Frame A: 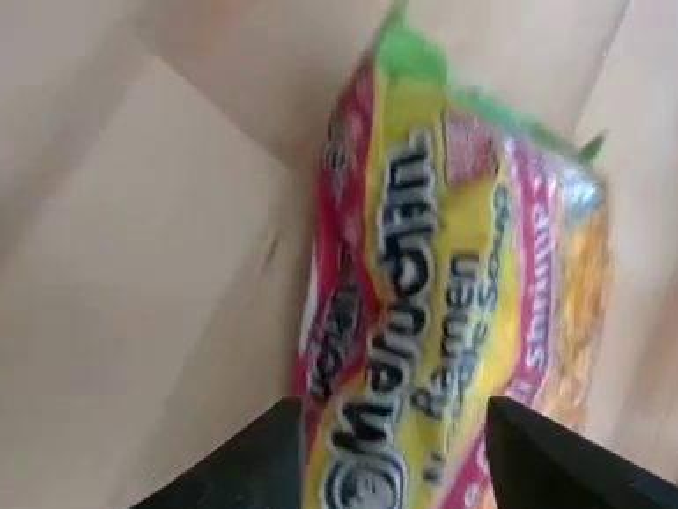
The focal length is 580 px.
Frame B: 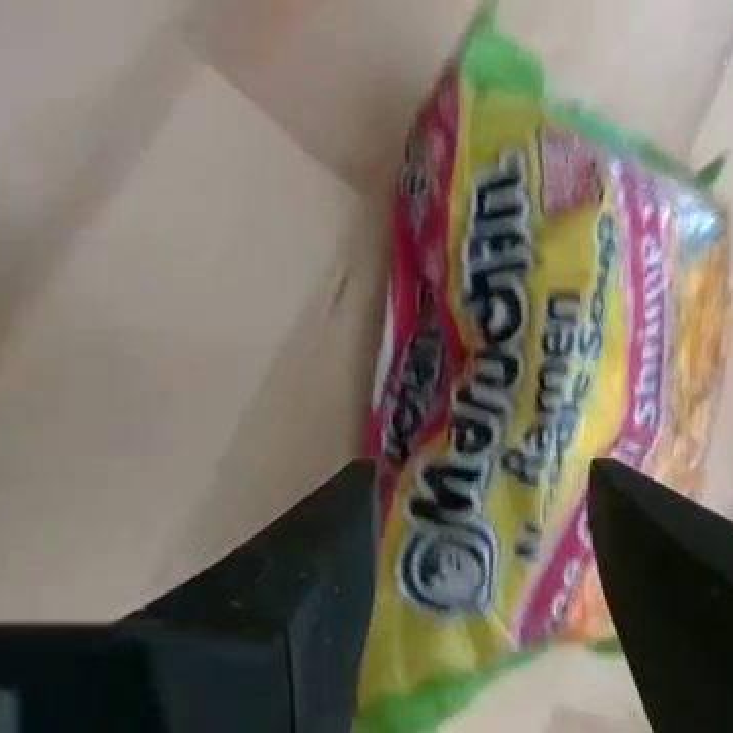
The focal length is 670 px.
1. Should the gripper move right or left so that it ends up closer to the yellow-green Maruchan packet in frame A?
right
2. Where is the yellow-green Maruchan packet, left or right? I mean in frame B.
right
